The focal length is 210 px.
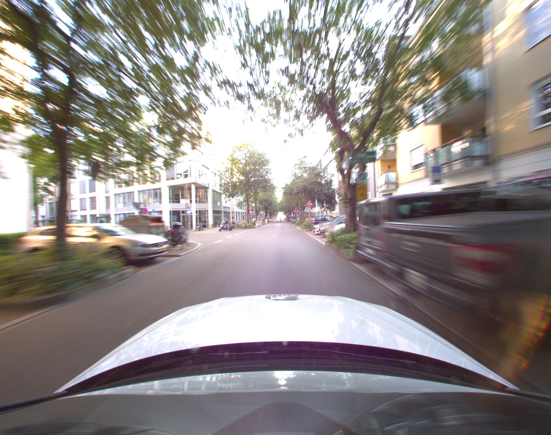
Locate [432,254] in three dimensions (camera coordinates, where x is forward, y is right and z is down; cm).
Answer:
(248, 184, 45)

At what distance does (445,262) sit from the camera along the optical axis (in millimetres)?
2284

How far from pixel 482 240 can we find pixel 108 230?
10894 mm

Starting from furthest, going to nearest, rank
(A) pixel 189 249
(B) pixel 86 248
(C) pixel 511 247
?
(A) pixel 189 249 > (B) pixel 86 248 > (C) pixel 511 247

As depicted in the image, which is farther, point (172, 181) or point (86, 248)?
point (172, 181)

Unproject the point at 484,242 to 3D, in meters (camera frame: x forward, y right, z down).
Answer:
(2.09, 2.07, 0.26)

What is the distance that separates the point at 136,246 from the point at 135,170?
4.80 meters

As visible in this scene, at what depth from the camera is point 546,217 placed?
2126 mm

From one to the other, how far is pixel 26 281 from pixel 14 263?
2.02 feet

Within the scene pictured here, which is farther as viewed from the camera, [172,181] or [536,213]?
[172,181]

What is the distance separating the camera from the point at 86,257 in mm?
5506

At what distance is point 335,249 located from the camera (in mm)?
8689

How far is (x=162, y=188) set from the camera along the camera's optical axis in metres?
29.9

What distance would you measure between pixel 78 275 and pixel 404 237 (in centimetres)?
673

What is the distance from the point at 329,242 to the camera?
10147mm

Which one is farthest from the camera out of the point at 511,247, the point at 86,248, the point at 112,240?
the point at 112,240

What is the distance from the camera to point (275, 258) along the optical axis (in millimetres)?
7570

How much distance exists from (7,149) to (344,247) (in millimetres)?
11078

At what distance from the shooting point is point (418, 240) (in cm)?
272

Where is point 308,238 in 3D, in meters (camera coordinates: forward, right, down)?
(14.52, 2.03, 1.53)

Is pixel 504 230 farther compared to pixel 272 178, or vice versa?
pixel 272 178

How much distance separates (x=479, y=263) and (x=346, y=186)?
7.50 m

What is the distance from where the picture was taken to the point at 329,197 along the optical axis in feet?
73.4
